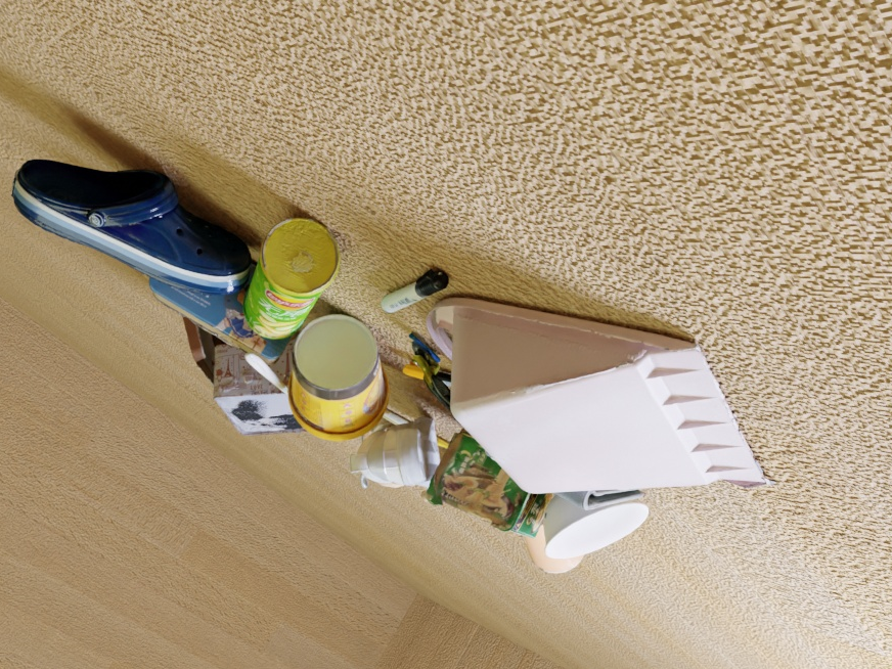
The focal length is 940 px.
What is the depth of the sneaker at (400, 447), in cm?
114.2
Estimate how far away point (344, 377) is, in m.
0.995
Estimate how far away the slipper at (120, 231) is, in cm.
95.6
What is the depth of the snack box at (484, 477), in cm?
106.7
